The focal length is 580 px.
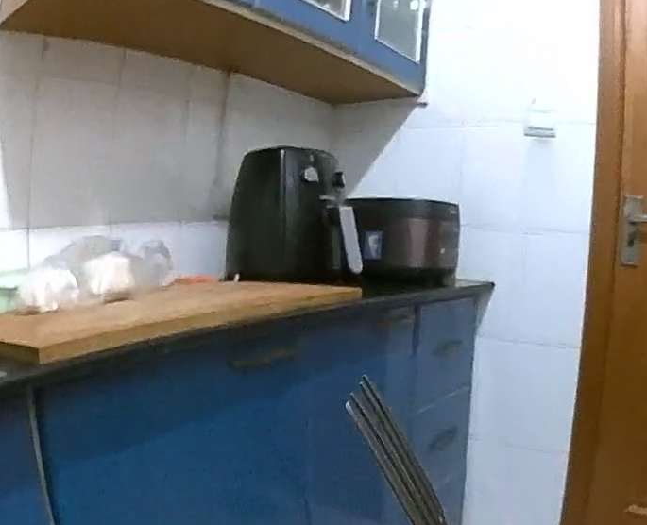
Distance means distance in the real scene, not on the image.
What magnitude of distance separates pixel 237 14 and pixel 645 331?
1.185 metres

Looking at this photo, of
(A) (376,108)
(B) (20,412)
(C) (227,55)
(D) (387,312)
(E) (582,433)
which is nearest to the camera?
(B) (20,412)

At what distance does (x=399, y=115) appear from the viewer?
167.9 centimetres

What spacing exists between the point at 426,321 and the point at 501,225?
0.421 metres

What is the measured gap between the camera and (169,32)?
109.6 cm

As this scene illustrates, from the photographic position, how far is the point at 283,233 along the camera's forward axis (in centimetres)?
117.3

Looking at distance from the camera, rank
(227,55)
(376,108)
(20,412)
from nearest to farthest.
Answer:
(20,412)
(227,55)
(376,108)

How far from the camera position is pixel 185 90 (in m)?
1.318

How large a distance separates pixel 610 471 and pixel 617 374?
0.271 meters

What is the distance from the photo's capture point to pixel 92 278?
0.818 metres

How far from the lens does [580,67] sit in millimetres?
1391

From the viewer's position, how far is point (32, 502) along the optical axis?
0.508m

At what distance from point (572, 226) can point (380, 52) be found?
2.171 ft

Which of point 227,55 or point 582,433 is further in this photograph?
point 582,433

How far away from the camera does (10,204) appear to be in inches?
38.59

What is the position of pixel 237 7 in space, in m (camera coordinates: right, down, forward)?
(-0.177, -0.479, 1.010)

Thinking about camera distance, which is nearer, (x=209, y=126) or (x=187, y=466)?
(x=187, y=466)

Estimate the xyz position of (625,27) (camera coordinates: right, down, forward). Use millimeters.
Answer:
(733, -673, 1318)

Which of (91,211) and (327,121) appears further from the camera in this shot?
(327,121)

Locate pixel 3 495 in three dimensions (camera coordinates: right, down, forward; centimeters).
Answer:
(-32.7, 19.7, 48.1)

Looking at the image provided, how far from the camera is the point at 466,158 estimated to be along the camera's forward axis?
156.7 cm

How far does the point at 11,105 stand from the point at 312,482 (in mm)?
891

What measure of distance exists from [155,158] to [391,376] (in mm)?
707
